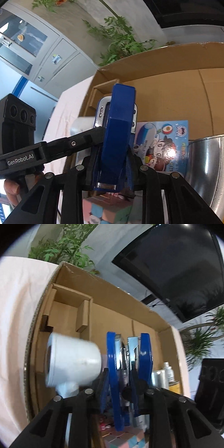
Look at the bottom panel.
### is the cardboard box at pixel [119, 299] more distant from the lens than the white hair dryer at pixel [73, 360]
Yes.

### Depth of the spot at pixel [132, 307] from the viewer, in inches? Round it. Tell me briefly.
The spot at pixel [132, 307] appears at a camera distance of 12 inches.

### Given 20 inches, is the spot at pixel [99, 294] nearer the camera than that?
Yes.

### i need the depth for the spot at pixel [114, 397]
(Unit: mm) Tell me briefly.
The spot at pixel [114, 397] sits 104 millimetres from the camera.

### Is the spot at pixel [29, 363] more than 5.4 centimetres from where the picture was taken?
Yes.

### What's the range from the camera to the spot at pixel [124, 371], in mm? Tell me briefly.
In this image, the depth of the spot at pixel [124, 371] is roughly 117 millimetres.

